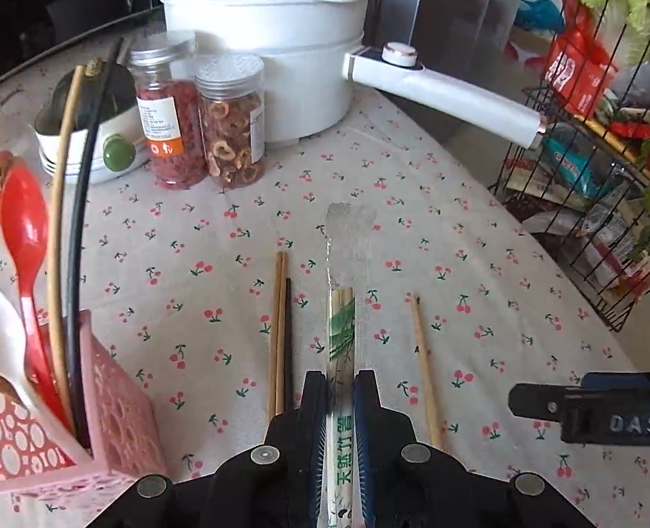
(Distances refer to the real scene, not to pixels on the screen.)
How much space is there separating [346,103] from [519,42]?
240.1 centimetres

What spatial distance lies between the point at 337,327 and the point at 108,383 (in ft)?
0.391

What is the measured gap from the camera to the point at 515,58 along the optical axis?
2.022 m

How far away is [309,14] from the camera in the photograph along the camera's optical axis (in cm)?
27.6

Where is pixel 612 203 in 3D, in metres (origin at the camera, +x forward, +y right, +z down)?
(0.368, 0.369, -0.086)

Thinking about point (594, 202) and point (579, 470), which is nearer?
point (579, 470)

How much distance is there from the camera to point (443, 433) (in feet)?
0.719

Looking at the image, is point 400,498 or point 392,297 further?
point 392,297

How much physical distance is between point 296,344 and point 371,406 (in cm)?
16.7

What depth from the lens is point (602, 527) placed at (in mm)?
158

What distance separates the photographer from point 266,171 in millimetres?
373

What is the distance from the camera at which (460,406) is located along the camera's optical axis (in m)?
0.232

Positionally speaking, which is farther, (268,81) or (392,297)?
(268,81)

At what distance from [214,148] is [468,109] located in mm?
246

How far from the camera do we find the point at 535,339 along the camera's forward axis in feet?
0.880

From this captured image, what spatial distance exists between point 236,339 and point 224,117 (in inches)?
7.25

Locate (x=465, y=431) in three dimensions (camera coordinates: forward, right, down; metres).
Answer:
(0.220, 0.095, 0.113)

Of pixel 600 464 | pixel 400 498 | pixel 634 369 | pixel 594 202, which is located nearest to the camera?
pixel 400 498

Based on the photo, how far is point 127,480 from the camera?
135 mm

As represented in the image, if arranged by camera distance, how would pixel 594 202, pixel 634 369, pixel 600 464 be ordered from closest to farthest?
pixel 600 464 → pixel 634 369 → pixel 594 202

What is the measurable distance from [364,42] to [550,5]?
2.201 metres

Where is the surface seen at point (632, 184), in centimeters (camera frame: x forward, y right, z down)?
(32.4, 36.8, -10.5)

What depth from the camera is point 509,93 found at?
1.577 meters
